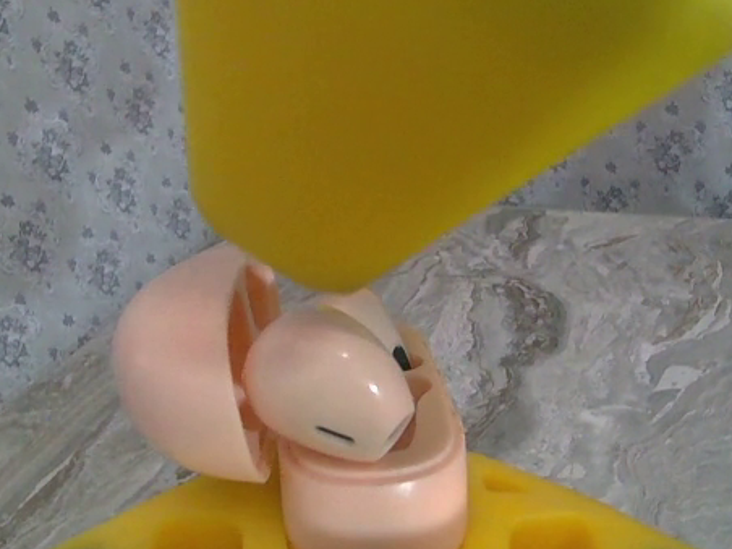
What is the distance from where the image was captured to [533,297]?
538 millimetres

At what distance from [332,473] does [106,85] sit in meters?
0.656

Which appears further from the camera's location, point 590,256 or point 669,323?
point 590,256

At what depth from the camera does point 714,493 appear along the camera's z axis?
353 mm

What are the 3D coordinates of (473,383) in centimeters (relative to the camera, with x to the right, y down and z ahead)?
(7.8, 7.8, 46.2)

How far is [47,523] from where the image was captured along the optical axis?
1.385 feet

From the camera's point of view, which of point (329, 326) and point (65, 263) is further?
point (65, 263)

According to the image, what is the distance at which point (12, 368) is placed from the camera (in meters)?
0.570

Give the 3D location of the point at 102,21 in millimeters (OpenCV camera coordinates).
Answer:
(-261, -250, 616)

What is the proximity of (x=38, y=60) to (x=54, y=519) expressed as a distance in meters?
0.392

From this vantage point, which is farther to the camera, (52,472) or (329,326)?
(52,472)

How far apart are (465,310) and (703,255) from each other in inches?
8.32

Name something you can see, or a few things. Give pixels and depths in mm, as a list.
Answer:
- salmon-pink charging case [373, 512]: 60 mm

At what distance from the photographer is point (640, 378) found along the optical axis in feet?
1.433

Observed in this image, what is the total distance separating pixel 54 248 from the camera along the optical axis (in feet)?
1.955

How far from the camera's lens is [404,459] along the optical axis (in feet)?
0.204

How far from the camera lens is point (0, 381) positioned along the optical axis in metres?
0.562

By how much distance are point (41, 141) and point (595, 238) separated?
20.47 inches
